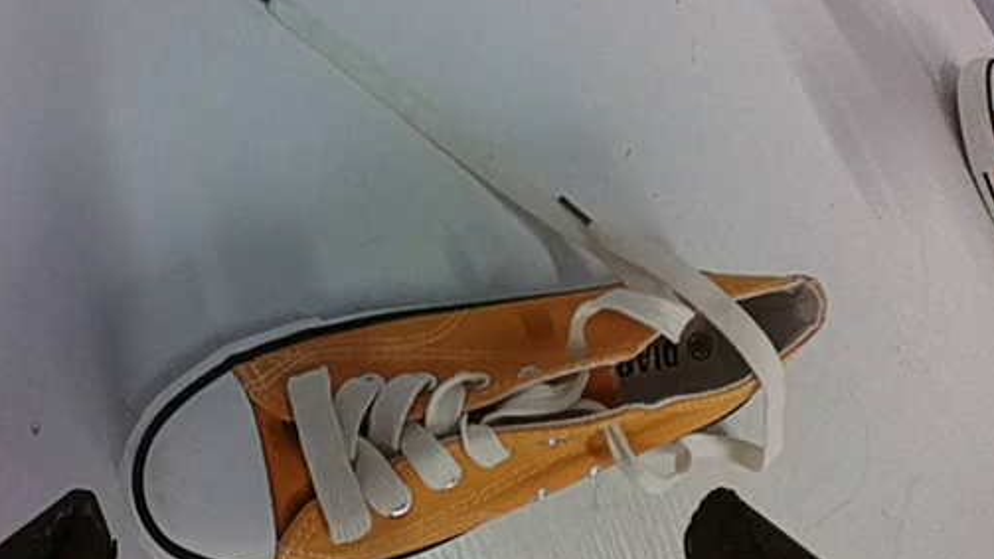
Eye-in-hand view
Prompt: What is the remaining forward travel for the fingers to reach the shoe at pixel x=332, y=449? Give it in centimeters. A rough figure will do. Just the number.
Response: 7

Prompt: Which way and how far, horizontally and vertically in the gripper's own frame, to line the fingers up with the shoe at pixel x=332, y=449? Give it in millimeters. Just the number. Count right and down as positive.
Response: -22, 58

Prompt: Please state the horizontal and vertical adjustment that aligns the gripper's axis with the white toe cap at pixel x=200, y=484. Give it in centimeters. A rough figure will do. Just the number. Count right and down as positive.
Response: -7, 10

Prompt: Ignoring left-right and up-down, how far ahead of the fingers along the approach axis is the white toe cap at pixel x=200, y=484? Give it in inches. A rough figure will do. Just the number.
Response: 3

